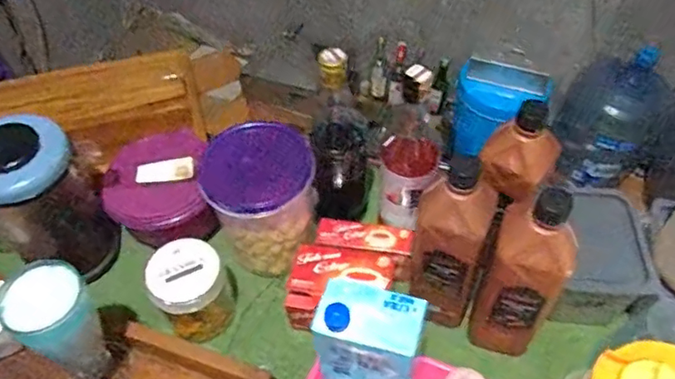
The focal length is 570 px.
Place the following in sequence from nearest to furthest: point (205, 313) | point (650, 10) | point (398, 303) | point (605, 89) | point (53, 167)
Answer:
1. point (398, 303)
2. point (53, 167)
3. point (205, 313)
4. point (650, 10)
5. point (605, 89)

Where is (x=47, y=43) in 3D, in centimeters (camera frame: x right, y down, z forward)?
(-107.3, -54.0, 211.1)

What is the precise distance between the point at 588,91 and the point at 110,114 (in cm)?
130.4

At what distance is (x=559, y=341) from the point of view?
663mm

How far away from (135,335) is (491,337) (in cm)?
41.4

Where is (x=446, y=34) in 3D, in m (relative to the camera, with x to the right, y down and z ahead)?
(0.349, -0.495, 1.816)

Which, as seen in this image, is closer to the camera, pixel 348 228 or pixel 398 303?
pixel 398 303

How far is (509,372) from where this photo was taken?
0.66m

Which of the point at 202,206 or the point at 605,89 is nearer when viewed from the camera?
the point at 202,206

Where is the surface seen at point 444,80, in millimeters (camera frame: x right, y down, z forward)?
(365, -373, 1942)

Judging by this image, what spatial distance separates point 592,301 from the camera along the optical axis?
66.6 centimetres

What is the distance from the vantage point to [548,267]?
526mm

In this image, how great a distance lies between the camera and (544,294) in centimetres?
55.7

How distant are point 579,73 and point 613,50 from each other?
0.11 metres

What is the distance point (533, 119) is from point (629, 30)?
14.01 inches

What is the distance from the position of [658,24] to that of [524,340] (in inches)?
47.91

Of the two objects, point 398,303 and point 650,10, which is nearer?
point 398,303

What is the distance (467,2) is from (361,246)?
124.4cm

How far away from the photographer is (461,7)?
5.661ft

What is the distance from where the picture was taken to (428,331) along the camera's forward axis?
0.69 meters

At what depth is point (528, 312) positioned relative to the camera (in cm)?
59.5

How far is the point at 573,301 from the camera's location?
674 mm

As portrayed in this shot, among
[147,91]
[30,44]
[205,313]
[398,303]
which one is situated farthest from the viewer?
[30,44]
